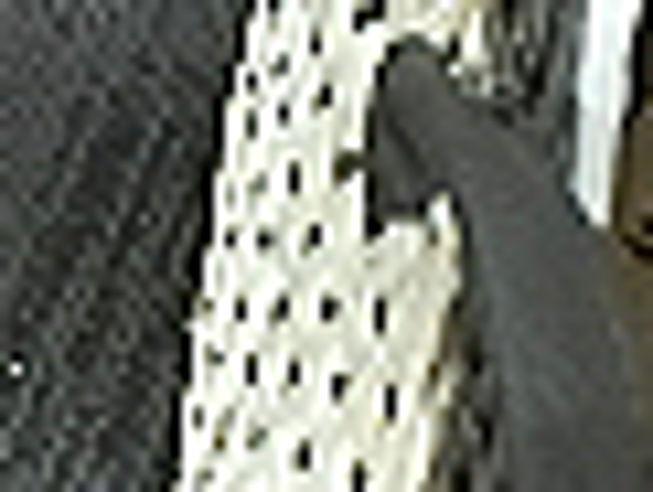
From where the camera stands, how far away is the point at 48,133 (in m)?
0.28

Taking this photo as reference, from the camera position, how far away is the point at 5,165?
0.907 feet

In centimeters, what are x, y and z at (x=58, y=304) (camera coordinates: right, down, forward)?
(-7.8, 1.7, 27.8)

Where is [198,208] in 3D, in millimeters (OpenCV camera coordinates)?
(-39, -11, 294)

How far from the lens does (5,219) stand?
0.902 ft

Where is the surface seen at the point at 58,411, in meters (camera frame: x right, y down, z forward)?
(-0.078, 0.048, 0.275)

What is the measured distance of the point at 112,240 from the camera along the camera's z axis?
0.934 feet

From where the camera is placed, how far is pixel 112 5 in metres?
0.29

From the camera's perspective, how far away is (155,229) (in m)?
0.29

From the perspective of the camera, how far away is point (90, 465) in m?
0.28

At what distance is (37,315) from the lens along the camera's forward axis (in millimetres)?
275

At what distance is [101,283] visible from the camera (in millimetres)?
282
